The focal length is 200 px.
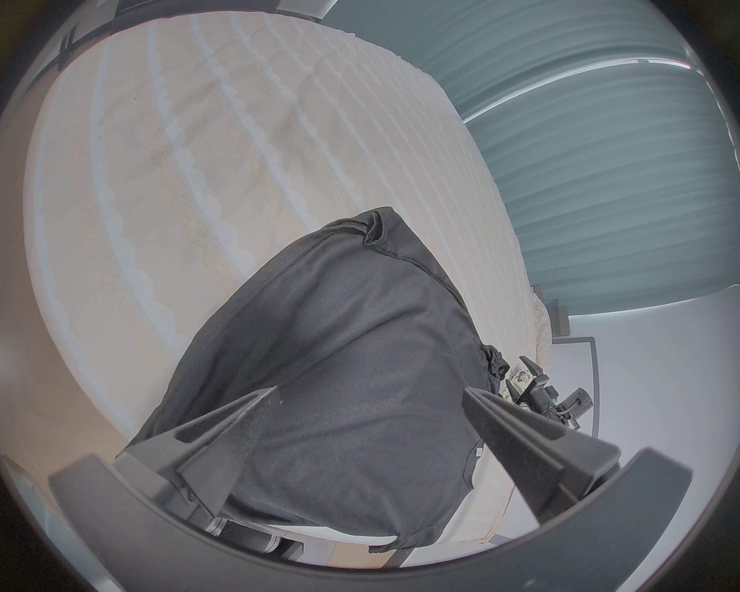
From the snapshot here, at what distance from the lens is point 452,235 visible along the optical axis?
39.0 centimetres

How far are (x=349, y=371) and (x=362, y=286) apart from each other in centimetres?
9.0

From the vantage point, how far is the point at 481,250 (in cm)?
50.8

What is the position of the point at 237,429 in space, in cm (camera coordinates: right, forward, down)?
(-4.9, 5.7, 4.9)

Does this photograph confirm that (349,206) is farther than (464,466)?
No

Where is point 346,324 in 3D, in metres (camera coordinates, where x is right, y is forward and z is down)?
(-0.023, 0.198, 0.028)

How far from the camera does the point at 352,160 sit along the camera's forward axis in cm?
23.7

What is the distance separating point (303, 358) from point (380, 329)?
0.312 ft

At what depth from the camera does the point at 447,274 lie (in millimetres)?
351

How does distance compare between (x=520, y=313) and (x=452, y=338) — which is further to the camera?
(x=520, y=313)

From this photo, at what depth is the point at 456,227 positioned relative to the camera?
16.24 inches

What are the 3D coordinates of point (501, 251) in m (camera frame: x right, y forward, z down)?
(0.508, 0.678, -0.171)

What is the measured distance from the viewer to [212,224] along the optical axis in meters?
0.131

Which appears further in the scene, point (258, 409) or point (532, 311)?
point (532, 311)

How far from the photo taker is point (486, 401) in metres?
0.071

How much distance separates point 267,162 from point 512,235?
118.8 centimetres

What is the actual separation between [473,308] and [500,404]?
0.387 m

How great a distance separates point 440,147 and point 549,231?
4.253 feet

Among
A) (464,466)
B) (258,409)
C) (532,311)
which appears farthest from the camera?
(532,311)

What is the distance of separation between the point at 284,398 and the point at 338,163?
0.263 metres

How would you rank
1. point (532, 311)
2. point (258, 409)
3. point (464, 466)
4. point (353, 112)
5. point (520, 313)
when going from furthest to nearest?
1. point (532, 311)
2. point (520, 313)
3. point (464, 466)
4. point (353, 112)
5. point (258, 409)

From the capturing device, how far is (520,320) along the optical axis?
771mm

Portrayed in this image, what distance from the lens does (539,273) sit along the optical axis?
136.1 centimetres
